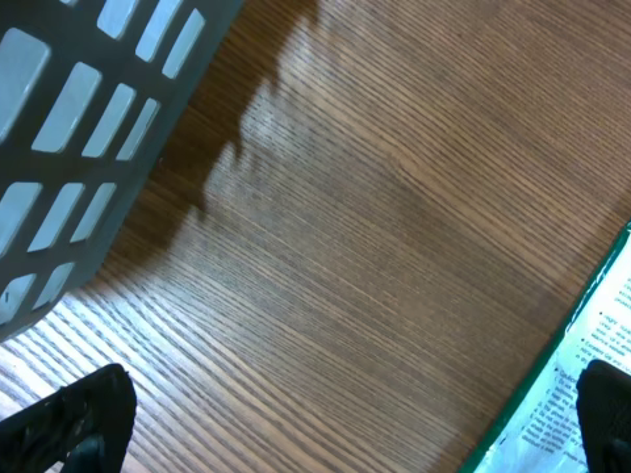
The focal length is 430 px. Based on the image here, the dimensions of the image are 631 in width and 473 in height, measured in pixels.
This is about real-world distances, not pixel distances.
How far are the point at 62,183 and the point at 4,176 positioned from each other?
2.8 centimetres

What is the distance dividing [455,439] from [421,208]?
4.64 inches

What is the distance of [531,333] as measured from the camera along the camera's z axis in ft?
0.656

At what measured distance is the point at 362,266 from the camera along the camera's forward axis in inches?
8.26

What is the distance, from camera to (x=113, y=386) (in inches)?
3.52

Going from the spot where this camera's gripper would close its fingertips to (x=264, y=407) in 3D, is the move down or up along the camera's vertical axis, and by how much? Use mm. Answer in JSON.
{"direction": "down", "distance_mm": 54}

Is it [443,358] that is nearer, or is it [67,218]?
[67,218]

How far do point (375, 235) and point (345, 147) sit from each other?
4.5 centimetres

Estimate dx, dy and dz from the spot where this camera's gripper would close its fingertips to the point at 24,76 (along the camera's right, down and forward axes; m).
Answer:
(-0.084, -0.076, 0.024)

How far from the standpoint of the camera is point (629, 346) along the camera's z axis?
183mm

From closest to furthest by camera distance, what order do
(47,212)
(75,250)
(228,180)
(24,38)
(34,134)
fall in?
(24,38) < (34,134) < (47,212) < (75,250) < (228,180)

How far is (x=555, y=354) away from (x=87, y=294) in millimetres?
233

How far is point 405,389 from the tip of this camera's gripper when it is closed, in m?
0.129

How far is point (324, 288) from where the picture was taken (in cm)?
21.3

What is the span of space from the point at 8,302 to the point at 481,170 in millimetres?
205

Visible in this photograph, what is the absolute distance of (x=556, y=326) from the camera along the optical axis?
19.8cm

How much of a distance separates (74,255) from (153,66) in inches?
3.52

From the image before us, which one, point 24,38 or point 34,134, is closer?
point 24,38

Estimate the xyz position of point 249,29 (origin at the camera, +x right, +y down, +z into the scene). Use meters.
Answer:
(-0.032, -0.101, 0.211)

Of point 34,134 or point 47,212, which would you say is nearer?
point 34,134

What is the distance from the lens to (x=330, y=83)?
20.7cm

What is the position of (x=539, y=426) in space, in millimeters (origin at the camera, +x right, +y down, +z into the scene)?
(106, 90, 190)

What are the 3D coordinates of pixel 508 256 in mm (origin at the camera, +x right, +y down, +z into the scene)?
(94, 10, 200)

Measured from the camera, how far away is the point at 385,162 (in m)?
0.206

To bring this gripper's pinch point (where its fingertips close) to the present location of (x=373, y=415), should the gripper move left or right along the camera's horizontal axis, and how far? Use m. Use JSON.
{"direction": "right", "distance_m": 0.021}

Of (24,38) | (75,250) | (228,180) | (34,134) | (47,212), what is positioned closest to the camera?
(24,38)

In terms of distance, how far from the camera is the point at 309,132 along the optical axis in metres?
0.210
